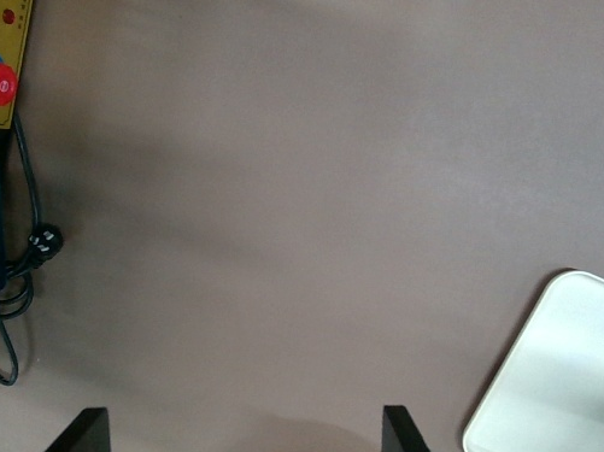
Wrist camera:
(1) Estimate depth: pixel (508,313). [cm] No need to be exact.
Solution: 51 cm.
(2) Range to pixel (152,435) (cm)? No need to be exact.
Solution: 56 cm.
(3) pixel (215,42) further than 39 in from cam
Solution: No.
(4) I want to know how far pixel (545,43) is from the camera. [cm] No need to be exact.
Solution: 47 cm.
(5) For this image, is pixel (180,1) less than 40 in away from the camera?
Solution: Yes.
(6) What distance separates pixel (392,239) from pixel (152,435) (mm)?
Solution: 373 mm.
